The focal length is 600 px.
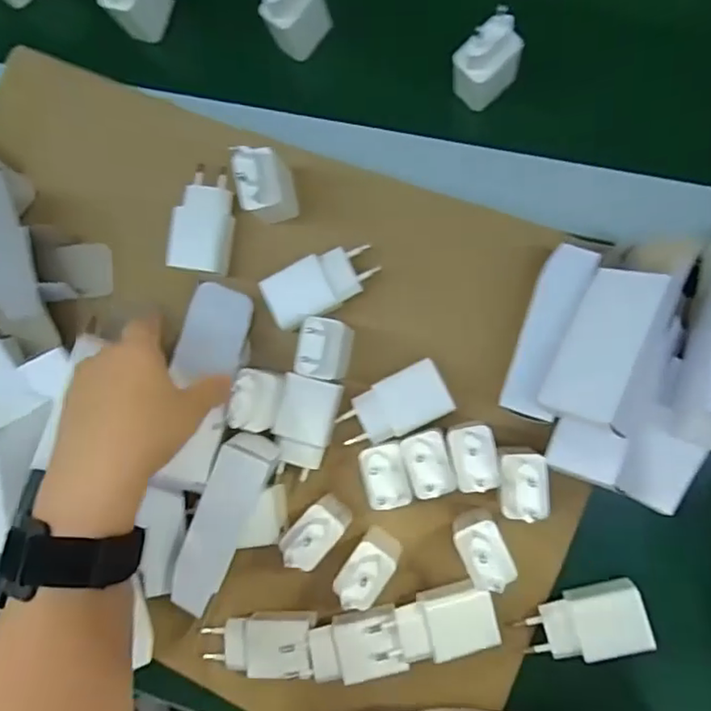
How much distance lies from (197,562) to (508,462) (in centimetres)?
20.4

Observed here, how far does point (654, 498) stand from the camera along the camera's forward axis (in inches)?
14.45

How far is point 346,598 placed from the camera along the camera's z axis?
0.363 meters

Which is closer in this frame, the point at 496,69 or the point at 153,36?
the point at 496,69

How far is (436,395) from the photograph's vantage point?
398mm

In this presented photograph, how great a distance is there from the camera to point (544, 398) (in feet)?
1.148

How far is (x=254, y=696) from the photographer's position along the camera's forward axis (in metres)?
0.434

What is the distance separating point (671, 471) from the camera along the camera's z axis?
1.190 feet

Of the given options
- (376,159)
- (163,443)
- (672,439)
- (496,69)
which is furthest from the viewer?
(376,159)

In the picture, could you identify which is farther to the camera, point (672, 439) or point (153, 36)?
point (153, 36)

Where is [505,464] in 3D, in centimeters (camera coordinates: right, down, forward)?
(9.2, 6.7, 36.8)

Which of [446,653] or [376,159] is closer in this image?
[446,653]

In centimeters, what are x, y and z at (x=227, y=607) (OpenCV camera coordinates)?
(-9.2, 18.2, 43.0)

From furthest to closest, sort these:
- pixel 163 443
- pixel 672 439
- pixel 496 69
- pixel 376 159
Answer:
pixel 376 159 > pixel 496 69 > pixel 672 439 > pixel 163 443

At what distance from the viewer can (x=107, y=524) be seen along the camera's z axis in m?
0.284

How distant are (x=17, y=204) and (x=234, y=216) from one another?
0.554 feet

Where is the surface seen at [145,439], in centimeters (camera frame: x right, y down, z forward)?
(-10.8, 4.3, 30.5)

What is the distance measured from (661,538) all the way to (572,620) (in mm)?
176

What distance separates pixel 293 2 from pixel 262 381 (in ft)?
0.880

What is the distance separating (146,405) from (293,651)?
0.680 feet

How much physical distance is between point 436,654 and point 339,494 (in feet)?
0.398

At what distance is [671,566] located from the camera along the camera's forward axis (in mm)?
503

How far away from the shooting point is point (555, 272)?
366 millimetres
